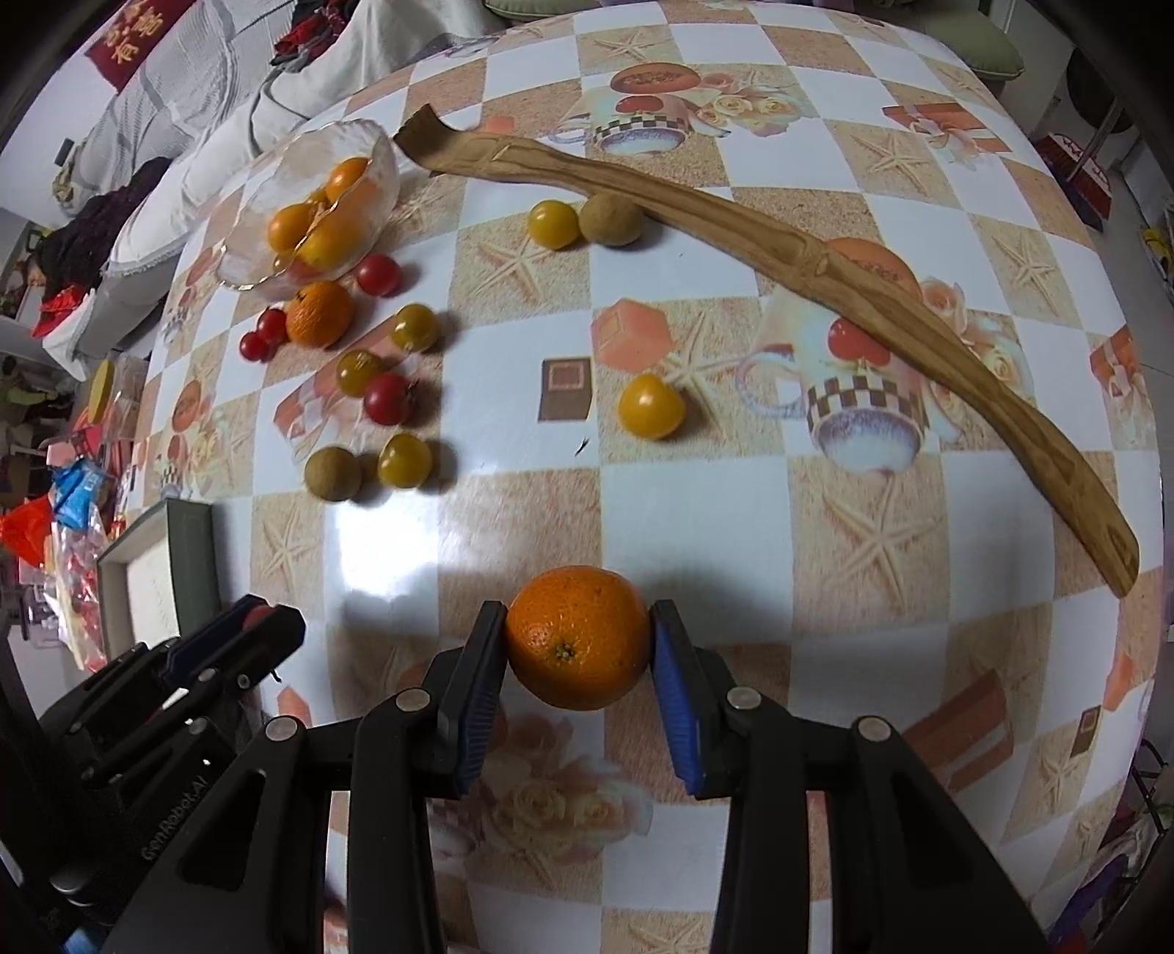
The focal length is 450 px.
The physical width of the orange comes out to 3.4 cm.
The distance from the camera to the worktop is 14.7 cm.
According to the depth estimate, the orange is 9.8 cm from the camera.
